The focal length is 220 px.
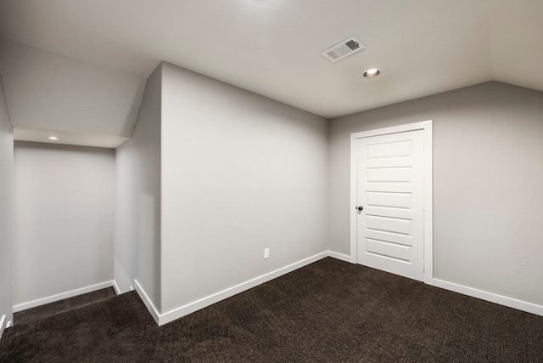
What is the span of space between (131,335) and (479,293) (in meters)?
3.66

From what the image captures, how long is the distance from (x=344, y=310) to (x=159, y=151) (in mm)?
2469

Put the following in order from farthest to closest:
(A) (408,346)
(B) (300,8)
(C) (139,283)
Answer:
1. (C) (139,283)
2. (A) (408,346)
3. (B) (300,8)

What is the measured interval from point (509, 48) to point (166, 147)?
2997mm

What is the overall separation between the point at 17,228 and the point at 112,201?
3.98 feet

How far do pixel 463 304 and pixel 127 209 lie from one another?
14.5 feet

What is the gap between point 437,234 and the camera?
2857mm

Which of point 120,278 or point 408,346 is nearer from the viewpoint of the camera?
point 408,346

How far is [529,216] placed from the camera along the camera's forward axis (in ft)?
7.51

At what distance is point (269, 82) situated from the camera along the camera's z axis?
2555 mm

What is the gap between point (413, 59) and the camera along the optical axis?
80.8 inches

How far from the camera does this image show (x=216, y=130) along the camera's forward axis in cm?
246

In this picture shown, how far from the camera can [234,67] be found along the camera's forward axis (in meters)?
2.23

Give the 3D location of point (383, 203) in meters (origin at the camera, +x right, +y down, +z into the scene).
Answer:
(1.69, 0.33, 3.35)

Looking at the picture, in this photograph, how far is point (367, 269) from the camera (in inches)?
132

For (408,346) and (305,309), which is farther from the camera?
(305,309)

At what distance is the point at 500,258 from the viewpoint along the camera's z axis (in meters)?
2.43

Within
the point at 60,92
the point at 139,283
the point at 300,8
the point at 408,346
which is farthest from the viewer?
the point at 139,283

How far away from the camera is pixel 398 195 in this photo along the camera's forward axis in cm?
319

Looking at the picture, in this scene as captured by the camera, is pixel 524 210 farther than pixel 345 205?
No

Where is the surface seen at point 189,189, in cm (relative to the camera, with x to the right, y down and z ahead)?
(-84, 8, 226)

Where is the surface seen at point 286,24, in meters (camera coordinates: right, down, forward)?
(0.11, -1.14, 1.61)

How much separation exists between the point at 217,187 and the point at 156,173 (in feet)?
2.04
